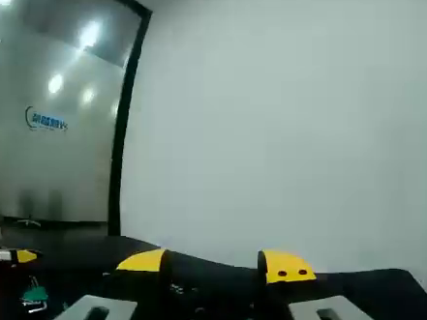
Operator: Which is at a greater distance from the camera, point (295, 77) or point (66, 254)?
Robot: It would be point (295, 77).
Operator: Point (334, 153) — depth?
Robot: The depth is 0.509 m.
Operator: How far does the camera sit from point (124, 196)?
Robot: Estimated at 1.021 m.
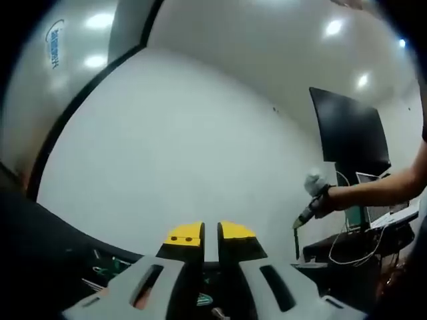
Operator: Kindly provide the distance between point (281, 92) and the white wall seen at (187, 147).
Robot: Straight line: 1.410 m.
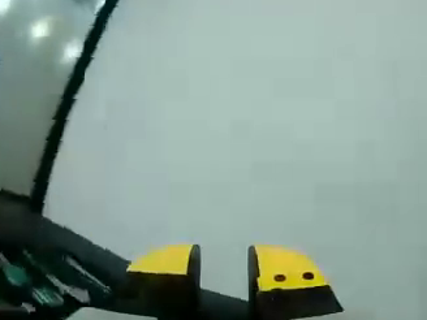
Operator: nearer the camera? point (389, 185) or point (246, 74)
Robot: Point (389, 185) is in front.
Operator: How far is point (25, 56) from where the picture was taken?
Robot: Maybe 0.872 m.
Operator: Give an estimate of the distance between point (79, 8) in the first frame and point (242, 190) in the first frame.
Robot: About 1.385 m apart.
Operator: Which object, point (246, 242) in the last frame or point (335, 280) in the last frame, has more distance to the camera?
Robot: Point (246, 242) in the last frame sits farther back.
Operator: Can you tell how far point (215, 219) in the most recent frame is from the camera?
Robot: It's roughly 0.733 m from the lens.
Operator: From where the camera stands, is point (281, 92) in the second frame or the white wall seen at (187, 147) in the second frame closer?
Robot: The white wall seen at (187, 147) in the second frame, by the look of it.
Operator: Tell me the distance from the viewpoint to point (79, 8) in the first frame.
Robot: Somewhere near 0.792 m.
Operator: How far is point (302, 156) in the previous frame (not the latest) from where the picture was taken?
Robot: 1.453 m from the camera.
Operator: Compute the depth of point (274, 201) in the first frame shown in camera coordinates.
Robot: Roughly 0.592 m from the viewpoint.
